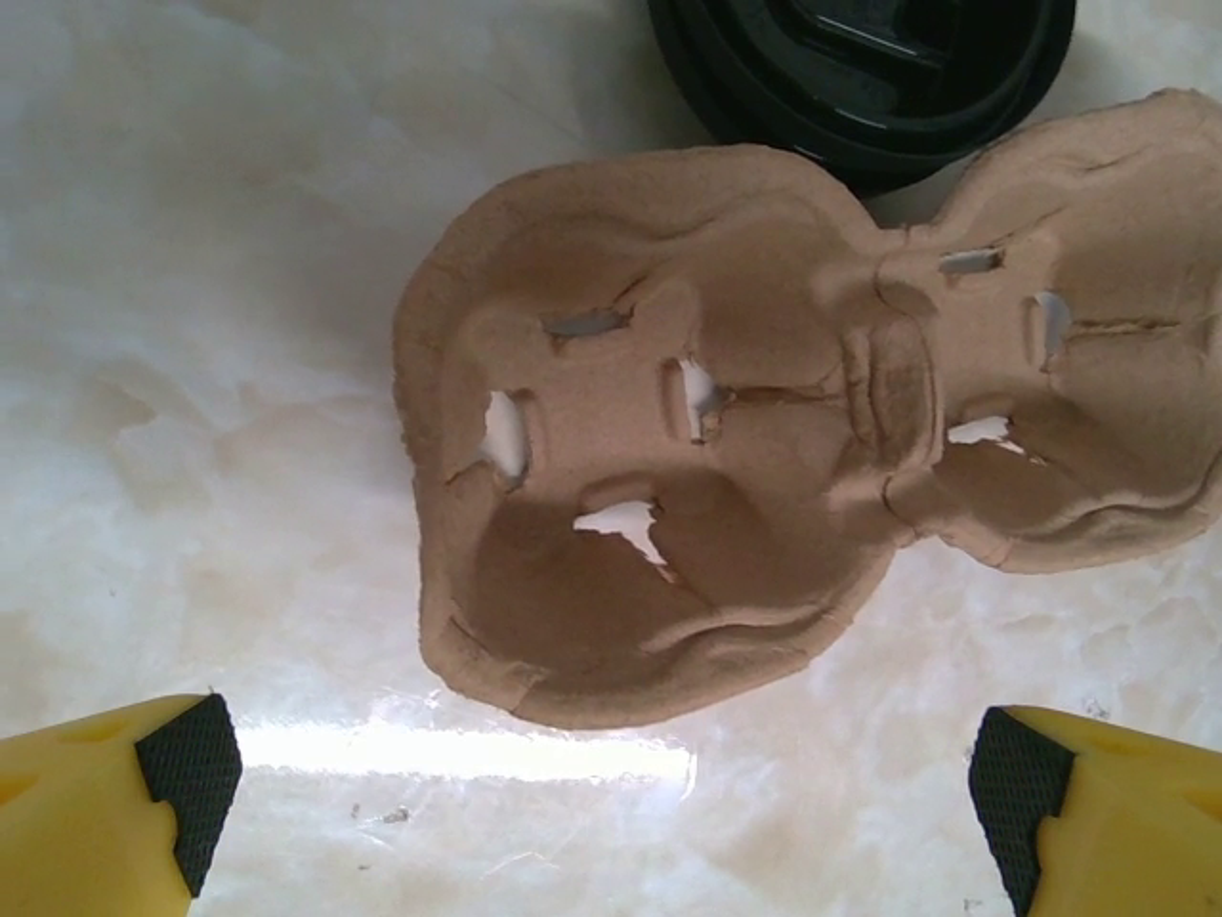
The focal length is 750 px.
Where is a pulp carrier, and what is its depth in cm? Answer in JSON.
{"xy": [686, 497], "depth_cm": 18.5}
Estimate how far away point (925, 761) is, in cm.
23.2
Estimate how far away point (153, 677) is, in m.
0.155
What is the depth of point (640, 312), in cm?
17.5
